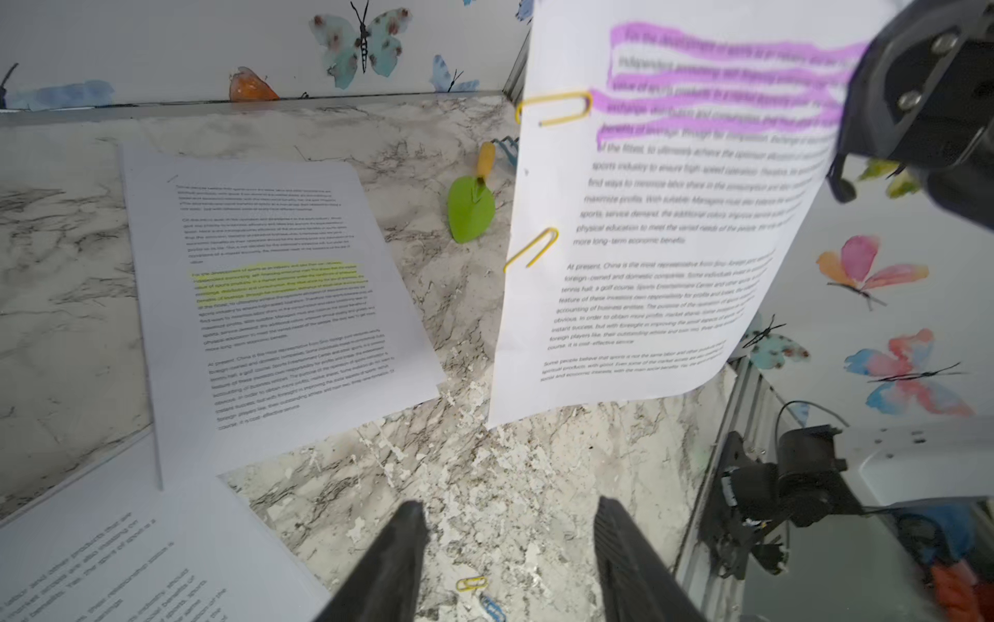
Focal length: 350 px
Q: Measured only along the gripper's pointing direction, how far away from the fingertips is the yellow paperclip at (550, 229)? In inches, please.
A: The yellow paperclip at (550, 229): 3.3 in.
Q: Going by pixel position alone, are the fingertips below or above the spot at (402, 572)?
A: The fingertips appear above the spot at (402, 572) in the photo.
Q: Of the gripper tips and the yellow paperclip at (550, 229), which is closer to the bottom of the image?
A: The gripper tips are nearer the bottom of the image than the yellow paperclip at (550, 229).
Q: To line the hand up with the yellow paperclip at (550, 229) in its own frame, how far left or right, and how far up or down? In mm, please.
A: The gripper should go 21 mm to the right and 52 mm up.
